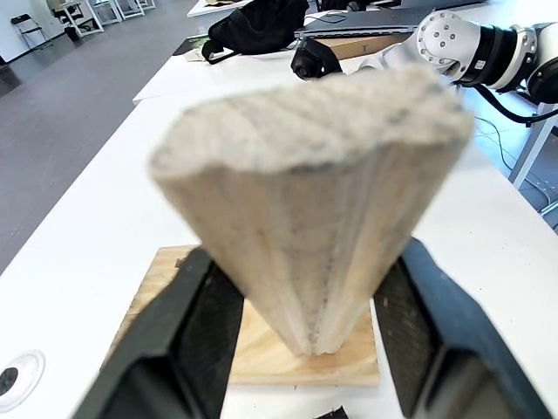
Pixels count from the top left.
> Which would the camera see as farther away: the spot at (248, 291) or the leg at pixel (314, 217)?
That's the spot at (248, 291).
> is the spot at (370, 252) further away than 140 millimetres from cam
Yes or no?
No
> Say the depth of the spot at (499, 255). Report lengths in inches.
Approximately 9.8 inches.
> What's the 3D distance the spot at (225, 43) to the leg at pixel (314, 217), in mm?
About 940 millimetres.
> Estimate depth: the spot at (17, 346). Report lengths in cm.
Its depth is about 26.7 centimetres.
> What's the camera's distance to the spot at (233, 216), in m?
The depth is 0.054 metres.
